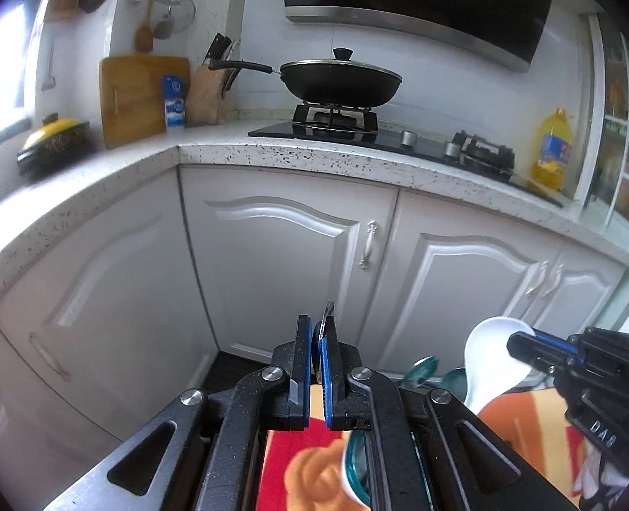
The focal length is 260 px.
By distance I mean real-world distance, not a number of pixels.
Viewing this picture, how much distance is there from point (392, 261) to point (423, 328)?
0.23 m

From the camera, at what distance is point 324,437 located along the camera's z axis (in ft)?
0.87

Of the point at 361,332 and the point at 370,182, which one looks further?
the point at 361,332

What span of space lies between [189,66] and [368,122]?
0.69 m

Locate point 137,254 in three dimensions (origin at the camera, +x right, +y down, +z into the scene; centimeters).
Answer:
(-33.7, -0.5, 40.9)

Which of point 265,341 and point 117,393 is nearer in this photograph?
point 117,393

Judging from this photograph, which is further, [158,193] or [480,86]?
[480,86]

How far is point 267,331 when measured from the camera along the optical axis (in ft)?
2.35

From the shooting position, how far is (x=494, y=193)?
36.5cm

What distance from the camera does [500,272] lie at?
1.538 feet

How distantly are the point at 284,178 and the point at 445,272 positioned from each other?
0.38 metres

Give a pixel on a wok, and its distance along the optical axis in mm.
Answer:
(342, 80), 479 mm

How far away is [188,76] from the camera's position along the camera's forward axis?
667 mm

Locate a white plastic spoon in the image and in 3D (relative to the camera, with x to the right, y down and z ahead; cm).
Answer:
(490, 366), at (11.8, 7.3, 13.0)

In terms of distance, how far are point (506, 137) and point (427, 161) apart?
0.71 meters

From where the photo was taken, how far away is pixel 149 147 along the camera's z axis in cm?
43.1

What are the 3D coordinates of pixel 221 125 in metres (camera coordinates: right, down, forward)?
(-0.289, -0.408, 0.694)

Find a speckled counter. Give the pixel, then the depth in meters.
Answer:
[275,155], 0.413 meters

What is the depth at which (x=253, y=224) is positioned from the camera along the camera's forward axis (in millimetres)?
523

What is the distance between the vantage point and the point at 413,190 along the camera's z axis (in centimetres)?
42.2
